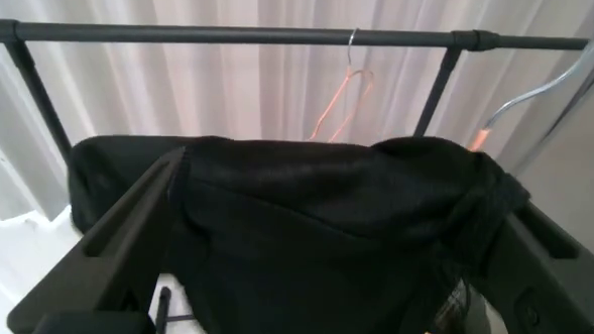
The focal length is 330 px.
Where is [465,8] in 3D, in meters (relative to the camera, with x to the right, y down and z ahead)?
(0.533, -0.503, 1.050)

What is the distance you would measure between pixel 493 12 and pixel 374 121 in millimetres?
552

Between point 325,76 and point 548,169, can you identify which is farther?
point 548,169

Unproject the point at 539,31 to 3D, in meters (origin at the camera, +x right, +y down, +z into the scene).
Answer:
(0.814, -0.455, 1.120)

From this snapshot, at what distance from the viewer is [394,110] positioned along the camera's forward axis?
1.386 meters

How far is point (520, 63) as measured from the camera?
1203 millimetres

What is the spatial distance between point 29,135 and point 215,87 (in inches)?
28.78

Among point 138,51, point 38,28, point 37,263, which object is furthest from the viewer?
point 37,263

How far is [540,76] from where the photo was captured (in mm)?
1251

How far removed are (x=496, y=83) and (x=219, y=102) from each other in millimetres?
1039

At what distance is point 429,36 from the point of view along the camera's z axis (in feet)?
1.763

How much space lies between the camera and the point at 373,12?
1.033m

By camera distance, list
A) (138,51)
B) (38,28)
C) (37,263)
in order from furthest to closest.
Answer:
1. (37,263)
2. (138,51)
3. (38,28)

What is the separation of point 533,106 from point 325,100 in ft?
2.782

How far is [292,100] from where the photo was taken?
1220 mm

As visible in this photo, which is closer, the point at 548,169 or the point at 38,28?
the point at 38,28

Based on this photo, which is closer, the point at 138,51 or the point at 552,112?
the point at 138,51

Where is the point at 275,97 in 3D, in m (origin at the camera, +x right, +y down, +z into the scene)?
(-0.079, -0.255, 1.201)

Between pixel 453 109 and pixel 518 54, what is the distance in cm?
27.4

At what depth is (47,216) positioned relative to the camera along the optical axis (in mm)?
1468

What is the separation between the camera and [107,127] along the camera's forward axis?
1.184 m

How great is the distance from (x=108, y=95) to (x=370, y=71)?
93.0 cm

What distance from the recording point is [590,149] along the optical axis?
1335 mm
